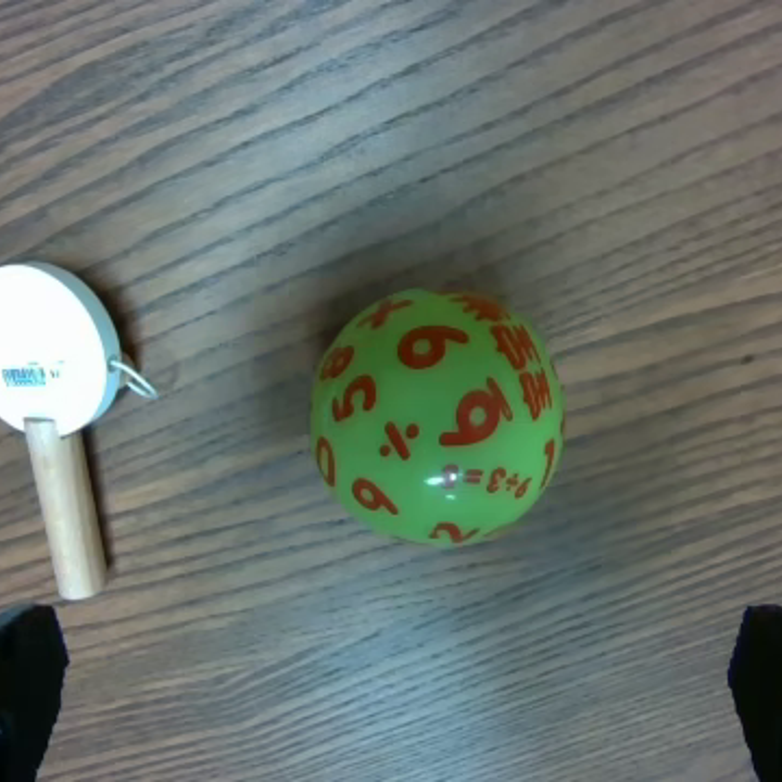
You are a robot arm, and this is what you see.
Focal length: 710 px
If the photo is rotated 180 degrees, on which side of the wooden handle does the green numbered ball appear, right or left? left
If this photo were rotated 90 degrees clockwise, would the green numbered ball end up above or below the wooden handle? below
